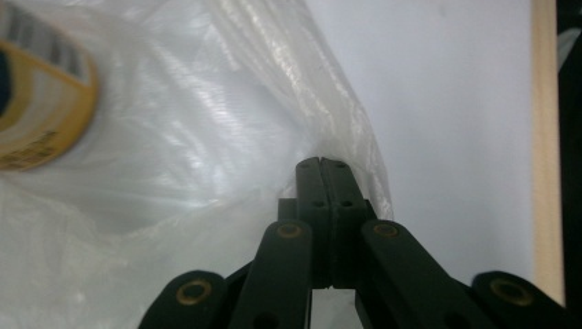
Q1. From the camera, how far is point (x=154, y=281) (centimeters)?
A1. about 12.1 centimeters

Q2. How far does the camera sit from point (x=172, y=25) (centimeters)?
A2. about 14.0 centimeters

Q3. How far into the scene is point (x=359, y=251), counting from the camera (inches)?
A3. about 2.9 inches

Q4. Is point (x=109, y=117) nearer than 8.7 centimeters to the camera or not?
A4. no

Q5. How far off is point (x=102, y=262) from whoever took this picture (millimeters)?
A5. about 126 millimeters

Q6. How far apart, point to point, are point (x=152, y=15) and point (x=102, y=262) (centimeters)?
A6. about 11.3 centimeters

